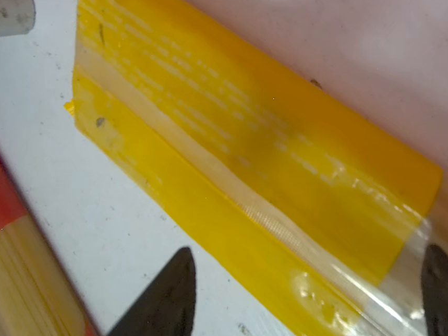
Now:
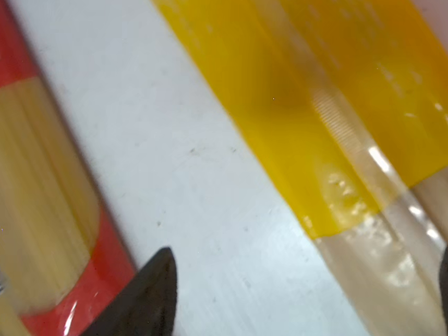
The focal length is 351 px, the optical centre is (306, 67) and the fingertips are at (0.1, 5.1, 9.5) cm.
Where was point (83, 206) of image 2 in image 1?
[69, 325]
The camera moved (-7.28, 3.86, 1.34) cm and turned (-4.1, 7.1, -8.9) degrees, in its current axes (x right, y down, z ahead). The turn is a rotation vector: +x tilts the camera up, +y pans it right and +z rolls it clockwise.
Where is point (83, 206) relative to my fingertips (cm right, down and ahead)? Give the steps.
Same point in image 1: (69, 325)
Lens distortion: small
Without the rotation = (69, 325) rotated by (4.1, -7.1, 8.9) degrees = (-26, 268)
Parallax in x = -26 − 83 = -109 px
Pixels from centre = -26 − 306 = -332 px
Depth = (focal length × move right − pixels from centre × move ahead) / parallax = (351 × (-7.28) − (-332) × 1.34) / (-109) = (-2555.28 − (-444.88)) / (-109) = -2110.4 / (-109) = 19.4 cm
Right of the camera ≈ -12.3 cm
Down from the camera ≈ 7.2 cm
From the fingertips = (right, down, depth) − fingertips = (-12.3, 7.2, 19.4) − (0.1, 5.1, 9.5) = (-12.4, 2.1, 9.9) cm
Between the fingers? no
